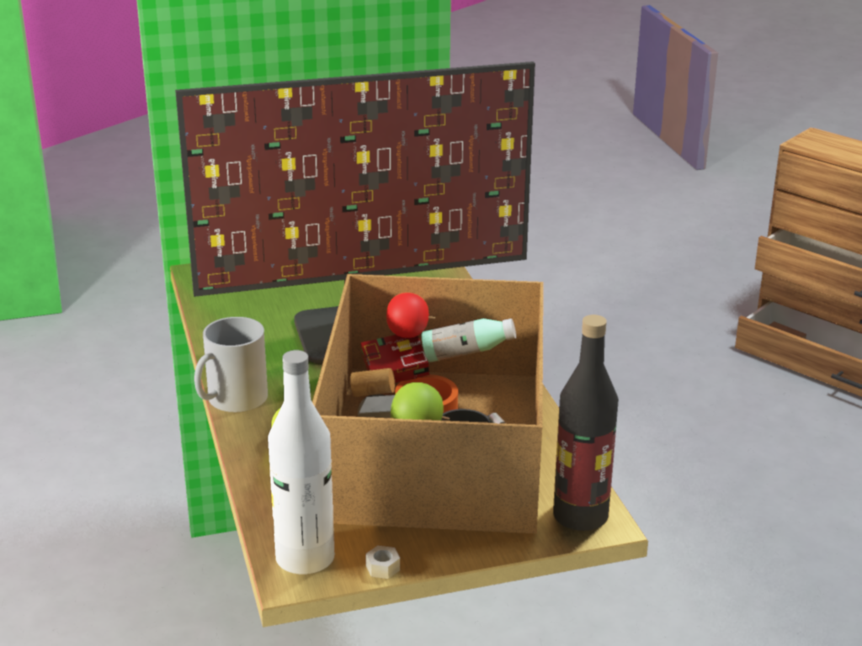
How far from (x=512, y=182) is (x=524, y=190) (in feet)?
0.09

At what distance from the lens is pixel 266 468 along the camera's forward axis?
198.5 centimetres

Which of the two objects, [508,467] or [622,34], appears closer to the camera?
[508,467]

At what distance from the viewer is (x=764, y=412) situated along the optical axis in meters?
3.26

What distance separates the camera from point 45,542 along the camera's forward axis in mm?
2825

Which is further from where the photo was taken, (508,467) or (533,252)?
(533,252)

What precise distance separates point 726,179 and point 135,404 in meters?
2.11

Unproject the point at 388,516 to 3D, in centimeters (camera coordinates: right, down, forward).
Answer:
(-5.7, 25.8, 186.3)

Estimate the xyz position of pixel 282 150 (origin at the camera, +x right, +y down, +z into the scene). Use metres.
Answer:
(-0.227, -0.264, 2.130)

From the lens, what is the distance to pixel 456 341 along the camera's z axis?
2076 millimetres

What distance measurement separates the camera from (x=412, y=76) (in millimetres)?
2125

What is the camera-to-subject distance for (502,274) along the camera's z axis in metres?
3.86

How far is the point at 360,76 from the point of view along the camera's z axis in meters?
2.10

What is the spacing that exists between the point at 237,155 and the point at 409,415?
0.53m

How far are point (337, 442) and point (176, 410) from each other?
1521 millimetres

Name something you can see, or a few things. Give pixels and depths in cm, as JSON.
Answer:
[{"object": "bottle", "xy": [300, 476], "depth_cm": 170.9}]

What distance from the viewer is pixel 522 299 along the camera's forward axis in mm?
2137

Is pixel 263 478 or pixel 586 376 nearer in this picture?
pixel 586 376
